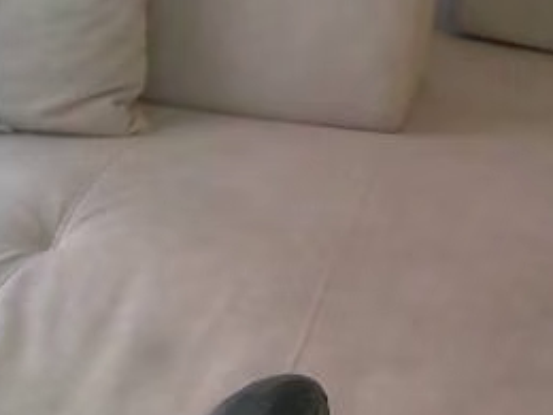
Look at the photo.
Is the point at (56, 396) more remote from the camera than the point at (235, 58)? Yes or no?
=> No.
Estimate the distance between the camera and the point at (477, 213). Use a full sentence.
=> In camera coordinates, the point at (477, 213) has a depth of 0.854 meters.
How far apart, point to point, are the point at (235, 58) and the point at (515, 222)? Use a full sentence.
=> The point at (235, 58) and the point at (515, 222) are 0.376 meters apart.
So is the point at (237, 137) further from the camera than 2 meters, would you say? Yes or no?
=> No.
Find the depth of the point at (296, 203). Use a full sentence.
=> Seen from the camera, the point at (296, 203) lies at a depth of 0.866 meters.
Is the point at (515, 222) out past 0.4 meters from the camera? Yes or no?
=> Yes.
How far is the point at (56, 396) to the point at (477, 213)? Use a full sentence.
=> distance from the point at (56, 396) to the point at (477, 213) is roughly 0.430 meters
From the viewpoint of this shot, is the point at (356, 198) under 0.4 meters away? Yes or no?
=> No.
